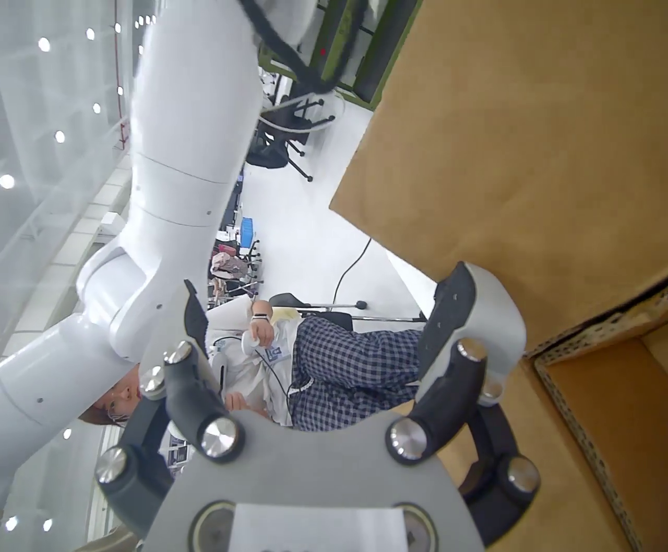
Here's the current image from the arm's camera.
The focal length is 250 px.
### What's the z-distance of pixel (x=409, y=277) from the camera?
401mm

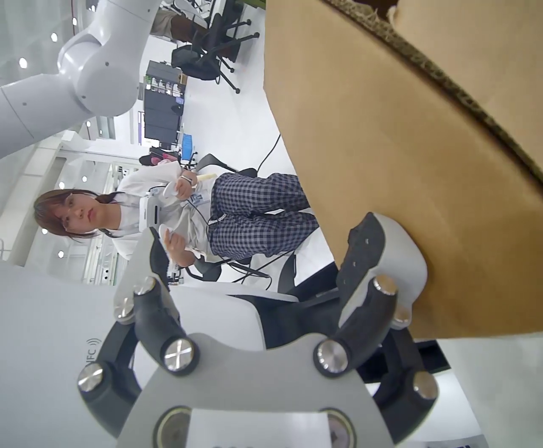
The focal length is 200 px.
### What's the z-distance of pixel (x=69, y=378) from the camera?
169mm

